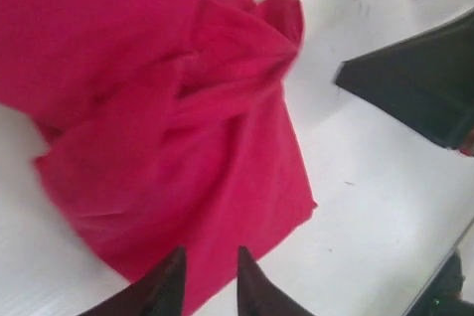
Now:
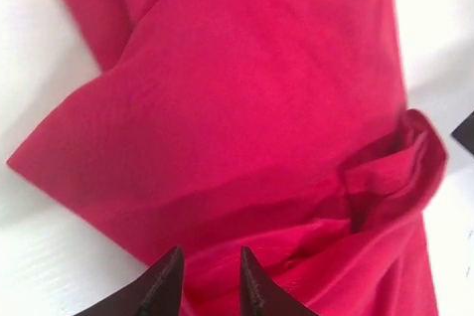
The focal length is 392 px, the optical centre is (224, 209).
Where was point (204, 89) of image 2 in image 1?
out of view
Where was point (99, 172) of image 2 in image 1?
out of view
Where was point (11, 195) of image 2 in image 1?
out of view
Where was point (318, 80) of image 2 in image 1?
out of view
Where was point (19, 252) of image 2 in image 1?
out of view
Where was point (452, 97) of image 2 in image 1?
out of view
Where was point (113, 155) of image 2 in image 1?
out of view
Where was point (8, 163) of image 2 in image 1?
out of view
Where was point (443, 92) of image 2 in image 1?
out of view
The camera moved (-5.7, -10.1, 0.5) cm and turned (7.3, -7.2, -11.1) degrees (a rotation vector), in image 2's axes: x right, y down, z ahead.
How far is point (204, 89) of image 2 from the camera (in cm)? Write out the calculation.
Same point in image 1: out of view, so can't triangulate
Depth ~ 17.7 cm
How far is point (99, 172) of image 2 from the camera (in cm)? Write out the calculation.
Same point in image 1: out of view, so can't triangulate
Depth ~ 16.9 cm
